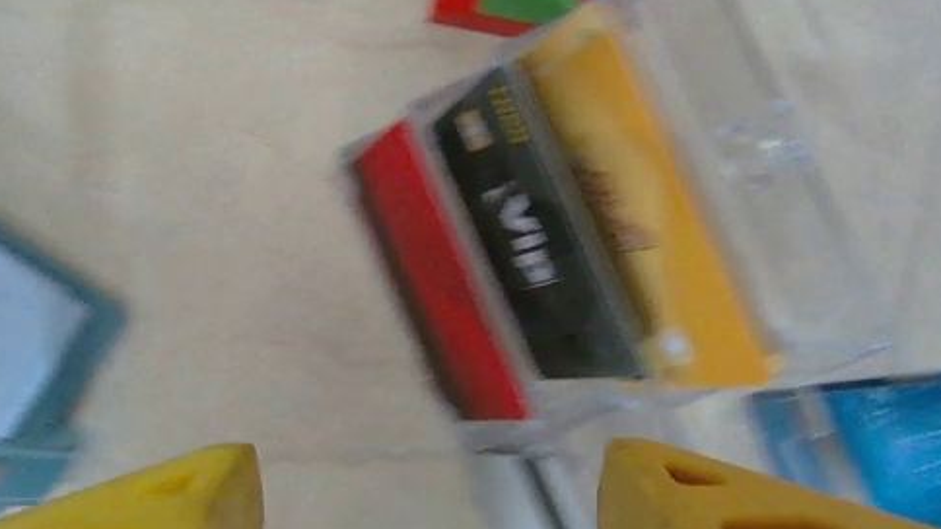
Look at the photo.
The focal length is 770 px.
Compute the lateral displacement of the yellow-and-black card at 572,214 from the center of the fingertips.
3.7 cm right
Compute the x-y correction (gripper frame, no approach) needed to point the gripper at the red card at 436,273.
0.4 cm right; 4.6 cm down
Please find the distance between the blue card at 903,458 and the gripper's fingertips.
12.4 cm
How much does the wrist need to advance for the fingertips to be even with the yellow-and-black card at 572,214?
10.1 cm
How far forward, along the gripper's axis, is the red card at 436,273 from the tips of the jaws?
12.3 cm
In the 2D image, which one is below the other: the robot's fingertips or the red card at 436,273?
the robot's fingertips
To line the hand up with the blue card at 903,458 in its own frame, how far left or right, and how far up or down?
10.1 cm right; 4.8 cm down
